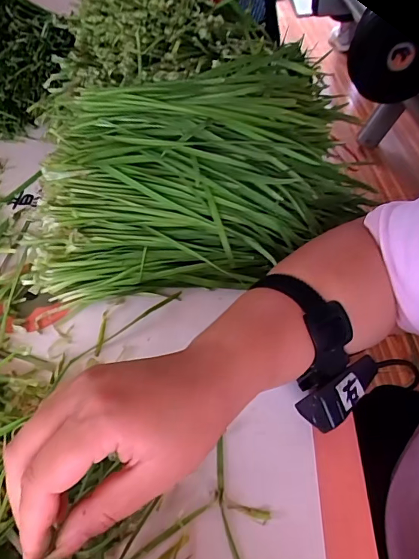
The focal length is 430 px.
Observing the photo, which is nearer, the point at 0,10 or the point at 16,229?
the point at 16,229

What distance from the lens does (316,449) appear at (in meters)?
0.32

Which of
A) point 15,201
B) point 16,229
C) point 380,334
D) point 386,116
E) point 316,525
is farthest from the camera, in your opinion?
point 386,116

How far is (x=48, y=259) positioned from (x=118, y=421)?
0.802 ft

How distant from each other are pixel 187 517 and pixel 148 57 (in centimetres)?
46.2

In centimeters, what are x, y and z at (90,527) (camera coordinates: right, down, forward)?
(-5.9, 12.2, 21.3)

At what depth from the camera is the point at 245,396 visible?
270 mm

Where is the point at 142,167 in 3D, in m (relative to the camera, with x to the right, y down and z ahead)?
(-0.067, -0.114, 0.433)

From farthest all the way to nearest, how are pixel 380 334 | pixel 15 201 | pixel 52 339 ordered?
pixel 15 201
pixel 52 339
pixel 380 334

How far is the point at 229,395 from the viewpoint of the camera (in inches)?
10.12

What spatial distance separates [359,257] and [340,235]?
1.59 inches

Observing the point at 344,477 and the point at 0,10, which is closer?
the point at 344,477

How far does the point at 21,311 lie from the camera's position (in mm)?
435

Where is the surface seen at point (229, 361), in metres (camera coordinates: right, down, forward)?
(0.013, 0.051, 0.265)

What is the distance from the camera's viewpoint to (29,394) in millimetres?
371

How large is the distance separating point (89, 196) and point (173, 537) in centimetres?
30.5

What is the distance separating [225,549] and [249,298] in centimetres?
17.1

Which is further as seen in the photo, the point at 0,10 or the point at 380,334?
the point at 0,10

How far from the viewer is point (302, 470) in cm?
31.7

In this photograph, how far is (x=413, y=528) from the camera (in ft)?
1.35

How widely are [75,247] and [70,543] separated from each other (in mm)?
265

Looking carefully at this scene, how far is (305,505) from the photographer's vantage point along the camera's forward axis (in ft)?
1.00

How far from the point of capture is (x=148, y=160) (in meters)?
0.43
